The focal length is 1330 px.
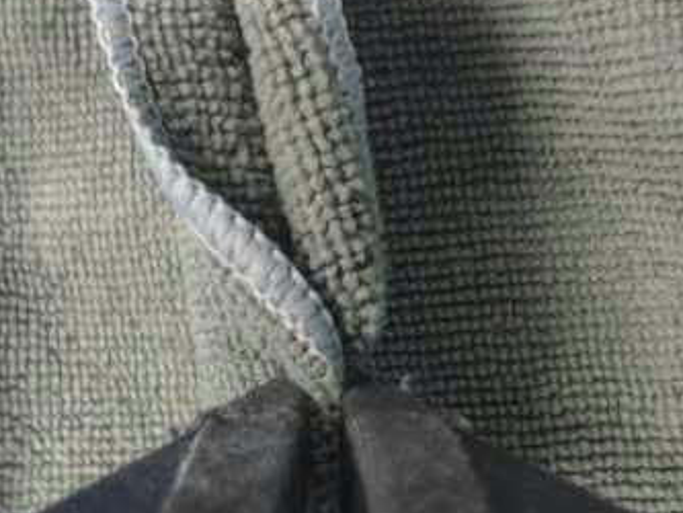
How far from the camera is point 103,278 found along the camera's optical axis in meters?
0.18

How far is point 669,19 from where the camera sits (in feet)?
0.62

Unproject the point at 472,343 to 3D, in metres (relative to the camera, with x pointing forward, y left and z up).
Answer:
(0.186, -0.018, -0.012)

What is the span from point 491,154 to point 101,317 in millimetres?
59

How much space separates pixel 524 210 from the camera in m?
0.19

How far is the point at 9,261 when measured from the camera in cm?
18.7

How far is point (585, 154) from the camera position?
19.0 cm

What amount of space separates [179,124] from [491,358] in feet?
0.17

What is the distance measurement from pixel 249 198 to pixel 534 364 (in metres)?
0.05

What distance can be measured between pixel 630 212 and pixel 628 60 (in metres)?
0.02

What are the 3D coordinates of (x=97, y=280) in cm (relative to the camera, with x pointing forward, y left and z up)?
(18.5, 3.4, -0.3)

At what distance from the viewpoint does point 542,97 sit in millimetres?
191

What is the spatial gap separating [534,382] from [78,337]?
6.4 cm

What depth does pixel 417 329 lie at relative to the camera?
186mm

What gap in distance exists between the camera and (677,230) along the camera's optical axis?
0.620 feet

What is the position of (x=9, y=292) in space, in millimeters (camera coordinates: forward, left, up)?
(186, 47, -5)

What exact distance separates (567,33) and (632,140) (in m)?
0.02

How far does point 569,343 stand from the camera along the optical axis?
186 millimetres
